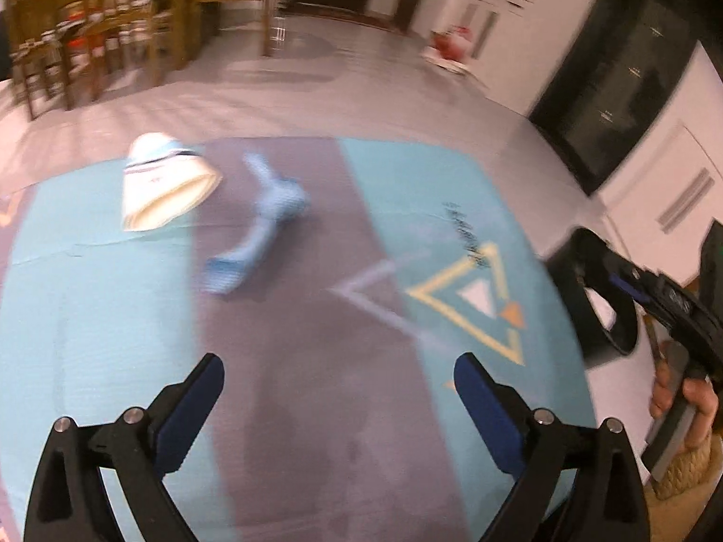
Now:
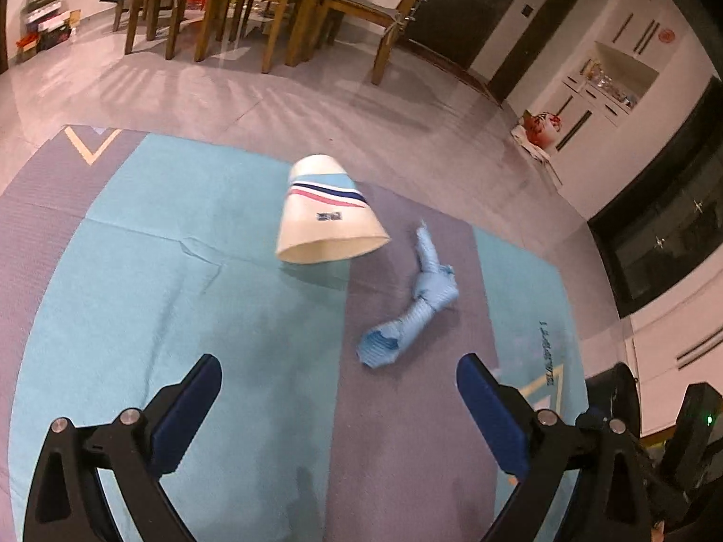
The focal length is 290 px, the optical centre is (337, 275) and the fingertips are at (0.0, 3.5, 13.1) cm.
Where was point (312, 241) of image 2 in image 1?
[146, 205]
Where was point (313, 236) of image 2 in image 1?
[146, 201]
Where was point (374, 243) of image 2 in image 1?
[203, 184]
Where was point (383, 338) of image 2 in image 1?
[226, 263]
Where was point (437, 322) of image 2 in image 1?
[294, 233]
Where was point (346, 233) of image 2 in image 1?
[172, 186]
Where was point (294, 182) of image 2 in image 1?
[128, 165]
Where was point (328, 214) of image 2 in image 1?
[156, 178]
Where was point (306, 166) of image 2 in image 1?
[137, 148]
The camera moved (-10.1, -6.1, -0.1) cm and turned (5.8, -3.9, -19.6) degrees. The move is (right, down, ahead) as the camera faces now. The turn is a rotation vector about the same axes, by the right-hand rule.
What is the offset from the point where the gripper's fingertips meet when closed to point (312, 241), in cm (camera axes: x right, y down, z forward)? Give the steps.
In image 1: (146, 205)
Lens distortion: too large to triangulate
Depth ≈ 21.4 cm
Right of the camera = (x - centre x) * depth / focal length = (312 - 337) * 21.4 / 290 = -1.8 cm
Down from the camera = (y - centre y) * depth / focal length = (241 - 275) * 21.4 / 290 = -2.5 cm
Offset = (right, down, depth) - fingertips = (-1.8, -2.5, 21.4) - (0.0, 3.5, 13.1) = (-1.8, -6.0, 8.3) cm
Would the fingertips close on that exact spot? no
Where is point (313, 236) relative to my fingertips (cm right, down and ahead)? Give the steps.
In image 1: (146, 201)
Lens distortion: too large to triangulate
Depth ≈ 21.4 cm
Right of the camera = (x - centre x) * depth / focal length = (313 - 337) * 21.4 / 290 = -1.8 cm
Down from the camera = (y - centre y) * depth / focal length = (236 - 275) * 21.4 / 290 = -2.9 cm
Offset = (right, down, depth) - fingertips = (-1.8, -2.9, 21.4) - (0.0, 3.5, 13.1) = (-1.8, -6.4, 8.3) cm
Would the fingertips close on that exact spot? no
